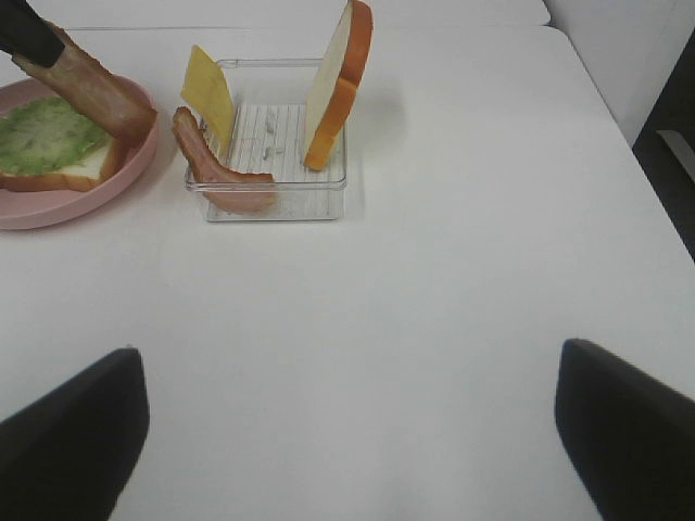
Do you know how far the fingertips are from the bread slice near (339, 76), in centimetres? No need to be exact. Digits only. 36
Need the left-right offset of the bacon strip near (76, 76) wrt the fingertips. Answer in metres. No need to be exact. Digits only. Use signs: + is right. -0.22
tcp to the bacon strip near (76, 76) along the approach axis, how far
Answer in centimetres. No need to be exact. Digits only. 37
